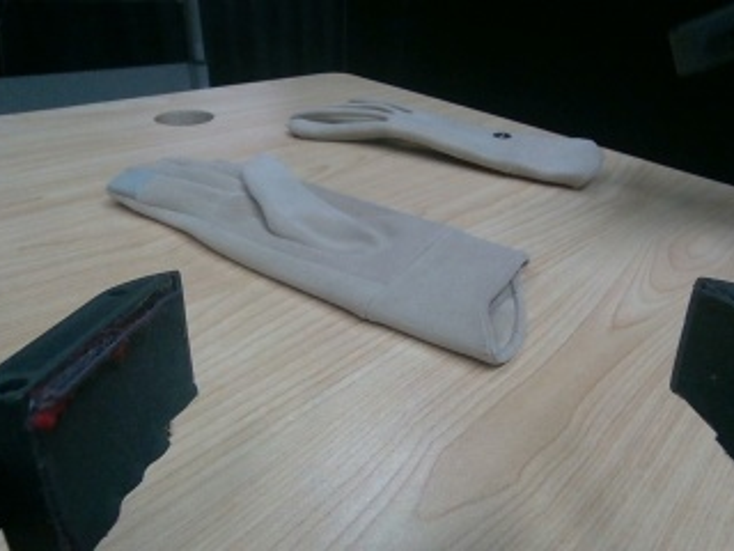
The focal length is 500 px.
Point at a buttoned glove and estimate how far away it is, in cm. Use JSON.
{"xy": [462, 138], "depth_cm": 38.0}
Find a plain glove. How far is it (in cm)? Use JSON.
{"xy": [336, 246], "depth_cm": 25.2}
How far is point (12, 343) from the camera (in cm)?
18.8
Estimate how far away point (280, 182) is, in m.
0.28
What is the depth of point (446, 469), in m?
0.15
